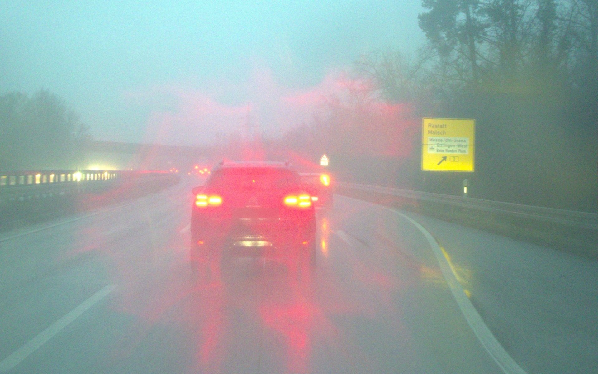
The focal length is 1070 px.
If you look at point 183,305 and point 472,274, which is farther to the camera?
point 472,274

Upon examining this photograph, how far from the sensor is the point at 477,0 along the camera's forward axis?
44.4 meters

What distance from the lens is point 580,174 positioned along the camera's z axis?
145 feet

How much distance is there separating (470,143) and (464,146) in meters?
0.31

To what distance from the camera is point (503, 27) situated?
44491 mm

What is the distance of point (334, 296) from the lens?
46.2ft

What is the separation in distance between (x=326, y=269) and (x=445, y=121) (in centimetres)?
3170

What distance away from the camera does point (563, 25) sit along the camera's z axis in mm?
44026

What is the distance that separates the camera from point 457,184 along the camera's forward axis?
148 feet

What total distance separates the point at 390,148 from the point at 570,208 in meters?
7.87

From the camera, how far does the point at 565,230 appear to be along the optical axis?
44320mm

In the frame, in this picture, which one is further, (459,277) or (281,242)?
(459,277)

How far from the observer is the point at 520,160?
4477cm

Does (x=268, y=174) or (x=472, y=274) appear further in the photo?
(x=472, y=274)

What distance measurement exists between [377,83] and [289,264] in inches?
1249

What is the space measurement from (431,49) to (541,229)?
880 cm

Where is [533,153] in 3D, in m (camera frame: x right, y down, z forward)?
(9.93, -1.25, 44.68)

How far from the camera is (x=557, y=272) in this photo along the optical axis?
44.3 metres

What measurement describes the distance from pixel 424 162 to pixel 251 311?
1259 inches

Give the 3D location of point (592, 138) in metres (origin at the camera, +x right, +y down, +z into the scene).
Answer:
(12.19, -1.83, 44.06)

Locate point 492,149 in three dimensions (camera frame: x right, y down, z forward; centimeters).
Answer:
(823, -141, 4498)
